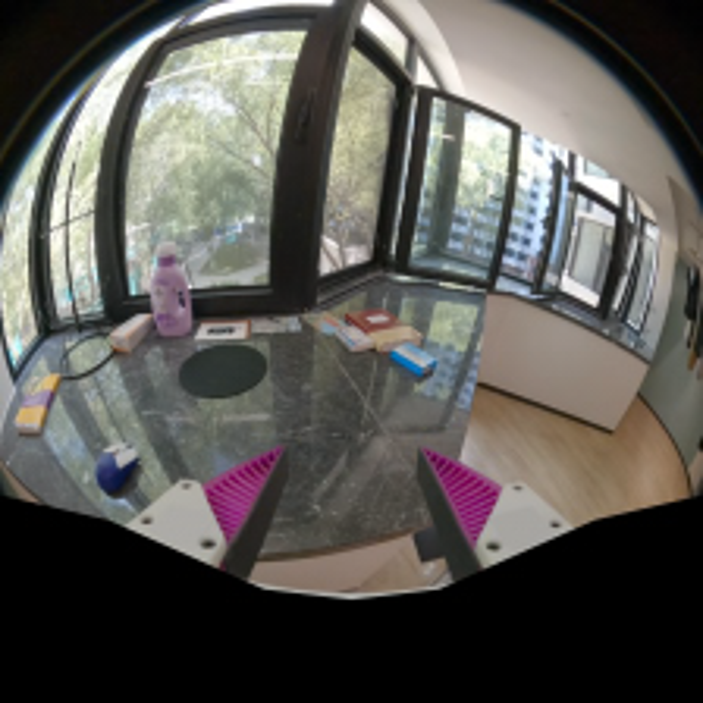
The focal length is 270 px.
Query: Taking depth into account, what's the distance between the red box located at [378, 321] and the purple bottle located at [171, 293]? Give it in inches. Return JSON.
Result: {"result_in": 24.3}
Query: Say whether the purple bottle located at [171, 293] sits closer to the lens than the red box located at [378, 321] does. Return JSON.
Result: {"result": true}
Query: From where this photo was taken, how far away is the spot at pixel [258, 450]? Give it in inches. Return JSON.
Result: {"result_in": 16.4}
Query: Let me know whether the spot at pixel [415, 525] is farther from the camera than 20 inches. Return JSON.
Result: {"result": false}
